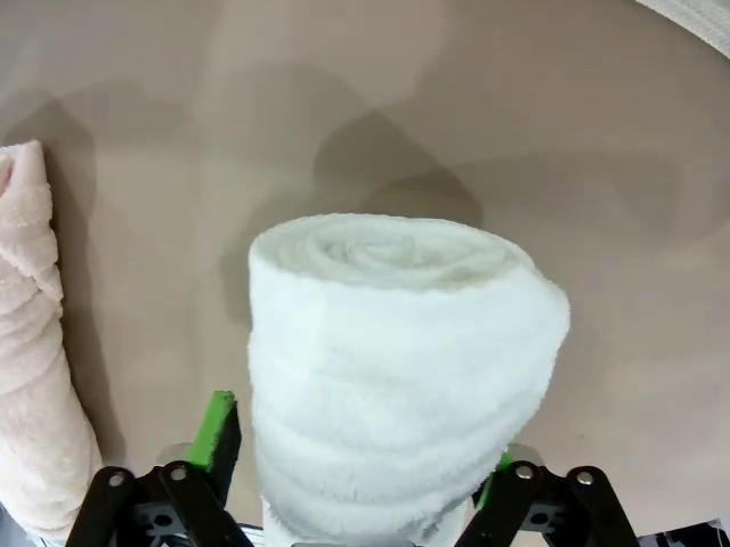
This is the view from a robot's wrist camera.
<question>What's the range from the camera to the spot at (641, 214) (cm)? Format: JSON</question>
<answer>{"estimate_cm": 12.7}</answer>
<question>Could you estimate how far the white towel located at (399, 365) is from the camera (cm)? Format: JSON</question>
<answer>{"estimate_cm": 7.2}</answer>
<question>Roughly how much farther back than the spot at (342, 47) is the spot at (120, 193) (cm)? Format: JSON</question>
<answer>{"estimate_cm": 2.7}</answer>
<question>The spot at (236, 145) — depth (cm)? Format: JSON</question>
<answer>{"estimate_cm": 12.8}</answer>
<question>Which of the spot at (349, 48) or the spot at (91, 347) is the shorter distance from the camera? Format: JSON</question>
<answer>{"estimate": "spot at (349, 48)"}</answer>
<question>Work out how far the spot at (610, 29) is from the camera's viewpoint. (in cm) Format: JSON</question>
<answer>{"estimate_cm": 9.9}</answer>
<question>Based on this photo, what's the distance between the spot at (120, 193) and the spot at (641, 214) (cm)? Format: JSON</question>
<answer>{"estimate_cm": 19.7}</answer>
